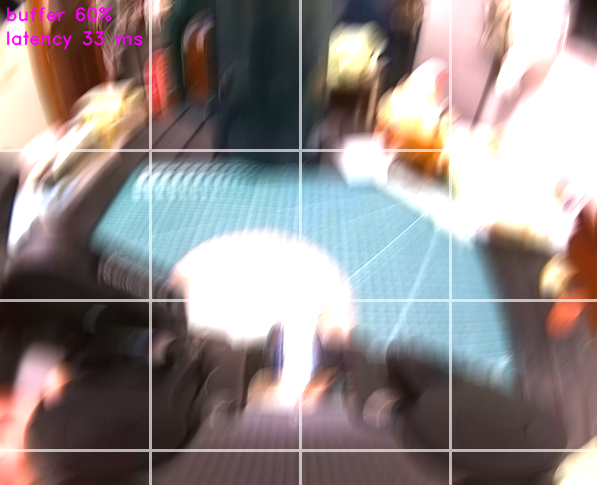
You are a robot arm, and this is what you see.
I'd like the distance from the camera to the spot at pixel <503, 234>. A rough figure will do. 284 millimeters.
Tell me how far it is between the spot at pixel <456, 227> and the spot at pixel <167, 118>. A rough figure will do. 521 millimeters.
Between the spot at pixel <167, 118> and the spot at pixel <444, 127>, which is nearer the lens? The spot at pixel <444, 127>.
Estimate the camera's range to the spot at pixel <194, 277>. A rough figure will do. 167 millimeters.
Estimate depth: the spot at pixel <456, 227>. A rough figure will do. 285 millimeters.
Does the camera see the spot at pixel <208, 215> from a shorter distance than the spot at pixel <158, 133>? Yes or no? Yes.
